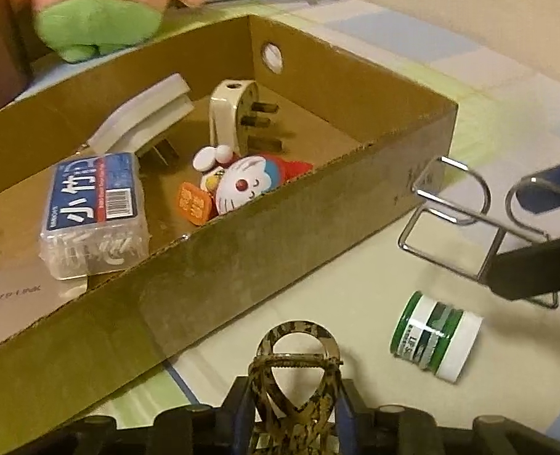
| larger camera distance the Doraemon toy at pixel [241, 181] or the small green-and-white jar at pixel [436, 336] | Doraemon toy |
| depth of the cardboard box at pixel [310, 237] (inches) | 8.6 |
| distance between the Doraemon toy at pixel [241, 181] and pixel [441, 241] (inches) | 4.7 |
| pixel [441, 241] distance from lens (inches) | 10.0 |
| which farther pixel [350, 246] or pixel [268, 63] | pixel [268, 63] |
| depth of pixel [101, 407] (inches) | 7.5 |
